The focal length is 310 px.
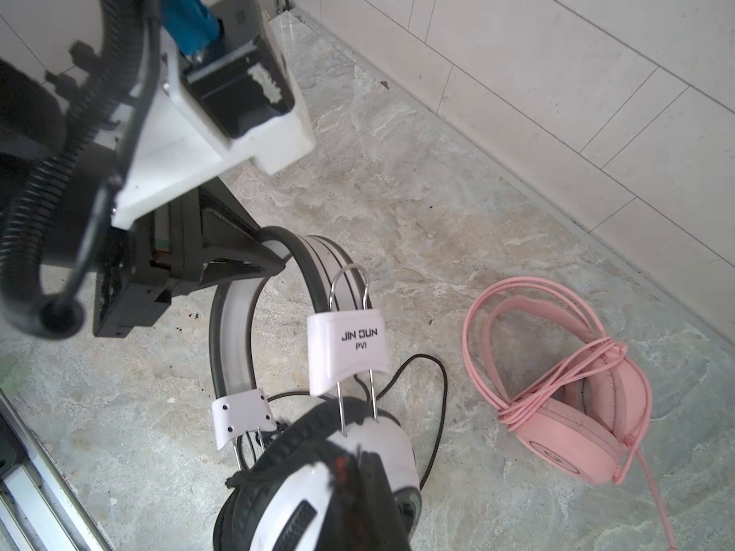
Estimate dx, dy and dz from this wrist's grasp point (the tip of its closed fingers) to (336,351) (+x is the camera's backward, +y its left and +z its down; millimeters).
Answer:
(-54, 12, -22)

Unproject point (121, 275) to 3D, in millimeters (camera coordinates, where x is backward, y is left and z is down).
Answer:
(-133, 108, 0)

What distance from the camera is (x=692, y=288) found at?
0.481m

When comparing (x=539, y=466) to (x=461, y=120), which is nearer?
(x=539, y=466)

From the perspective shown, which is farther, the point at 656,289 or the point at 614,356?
the point at 656,289

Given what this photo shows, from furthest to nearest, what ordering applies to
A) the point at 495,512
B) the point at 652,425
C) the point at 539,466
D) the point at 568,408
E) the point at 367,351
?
the point at 652,425, the point at 539,466, the point at 495,512, the point at 568,408, the point at 367,351

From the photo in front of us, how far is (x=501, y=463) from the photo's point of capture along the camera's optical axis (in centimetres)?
37.9

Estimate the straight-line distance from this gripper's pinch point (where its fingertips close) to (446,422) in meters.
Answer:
0.340

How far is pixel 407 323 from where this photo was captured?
1.427ft

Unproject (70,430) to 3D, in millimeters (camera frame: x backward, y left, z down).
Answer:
(-350, 356, 174)

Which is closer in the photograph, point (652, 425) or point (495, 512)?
point (495, 512)

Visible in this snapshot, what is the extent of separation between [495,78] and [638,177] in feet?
0.794

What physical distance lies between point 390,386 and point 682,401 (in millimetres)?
407

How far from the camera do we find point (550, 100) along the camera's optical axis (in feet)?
1.527

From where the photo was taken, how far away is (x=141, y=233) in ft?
0.429

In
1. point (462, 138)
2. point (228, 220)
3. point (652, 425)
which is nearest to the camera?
point (228, 220)

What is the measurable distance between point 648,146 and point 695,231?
131 millimetres

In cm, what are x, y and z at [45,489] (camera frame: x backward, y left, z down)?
(-32.7, 36.8, 22.7)

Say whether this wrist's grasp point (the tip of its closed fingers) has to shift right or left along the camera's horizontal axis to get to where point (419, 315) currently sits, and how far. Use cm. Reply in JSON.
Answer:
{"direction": "right", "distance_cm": 7.7}

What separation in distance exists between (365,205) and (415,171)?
11.0 centimetres

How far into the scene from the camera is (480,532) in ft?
1.144

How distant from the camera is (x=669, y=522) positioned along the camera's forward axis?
1.218 ft

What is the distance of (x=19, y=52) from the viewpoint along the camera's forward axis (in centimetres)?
44.6

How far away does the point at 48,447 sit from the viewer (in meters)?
0.342

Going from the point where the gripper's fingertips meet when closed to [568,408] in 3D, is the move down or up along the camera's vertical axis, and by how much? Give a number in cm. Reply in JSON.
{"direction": "down", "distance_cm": 7.6}

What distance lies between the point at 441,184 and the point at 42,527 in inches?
25.85

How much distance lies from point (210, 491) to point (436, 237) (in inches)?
17.10
